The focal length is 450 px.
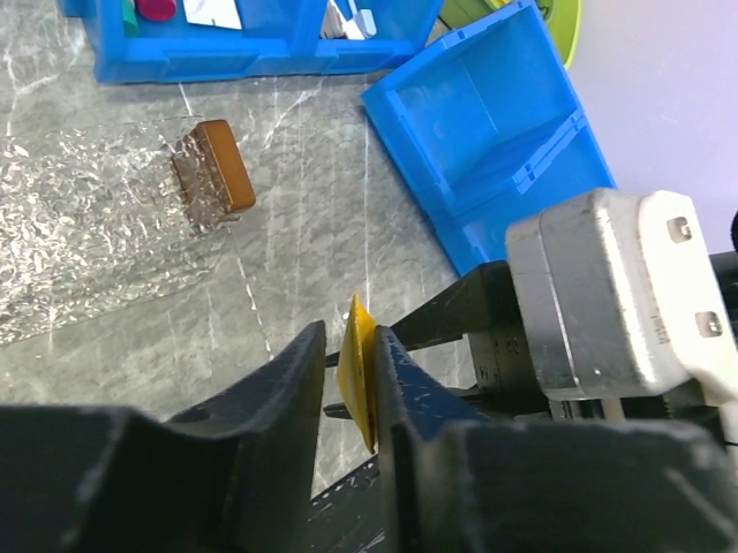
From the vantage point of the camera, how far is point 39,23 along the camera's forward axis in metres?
0.308

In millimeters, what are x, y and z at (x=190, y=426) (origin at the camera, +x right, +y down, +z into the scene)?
(-27, 22, 67)

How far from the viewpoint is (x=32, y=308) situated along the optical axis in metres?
0.283

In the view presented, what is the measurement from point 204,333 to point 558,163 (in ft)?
1.610

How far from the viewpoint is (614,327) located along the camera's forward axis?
0.283 ft

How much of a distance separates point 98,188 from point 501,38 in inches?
18.83

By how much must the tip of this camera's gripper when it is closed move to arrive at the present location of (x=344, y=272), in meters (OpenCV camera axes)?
(-0.016, -0.024, 0.286)

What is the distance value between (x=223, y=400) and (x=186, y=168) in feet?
0.845

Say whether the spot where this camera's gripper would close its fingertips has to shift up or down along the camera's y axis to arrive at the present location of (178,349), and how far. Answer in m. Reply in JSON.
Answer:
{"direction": "down", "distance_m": 0.034}

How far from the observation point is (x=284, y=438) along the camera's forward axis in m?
0.086

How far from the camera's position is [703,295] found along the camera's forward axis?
0.091 metres

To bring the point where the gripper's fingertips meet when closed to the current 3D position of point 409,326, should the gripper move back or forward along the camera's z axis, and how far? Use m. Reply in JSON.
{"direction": "forward", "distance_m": 0.039}

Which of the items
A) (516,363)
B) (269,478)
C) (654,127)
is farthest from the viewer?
(654,127)

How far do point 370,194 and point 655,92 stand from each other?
0.504 meters

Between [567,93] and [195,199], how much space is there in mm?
456

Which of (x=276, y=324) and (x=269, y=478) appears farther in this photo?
(x=276, y=324)

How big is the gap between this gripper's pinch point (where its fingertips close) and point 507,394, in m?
0.066

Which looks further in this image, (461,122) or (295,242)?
(461,122)

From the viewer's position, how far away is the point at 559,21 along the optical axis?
67.8 cm

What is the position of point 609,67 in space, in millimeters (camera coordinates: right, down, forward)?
(377, -331, 697)

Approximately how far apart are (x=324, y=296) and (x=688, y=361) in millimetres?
348

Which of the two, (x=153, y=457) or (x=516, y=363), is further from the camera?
(x=516, y=363)

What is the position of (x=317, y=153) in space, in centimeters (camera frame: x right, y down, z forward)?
(-4.8, -12.1, 43.5)

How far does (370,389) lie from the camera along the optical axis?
144 millimetres

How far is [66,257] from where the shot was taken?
0.977 ft

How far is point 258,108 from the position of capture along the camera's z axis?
1.323ft

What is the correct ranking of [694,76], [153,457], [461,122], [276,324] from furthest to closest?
[694,76] → [461,122] → [276,324] → [153,457]
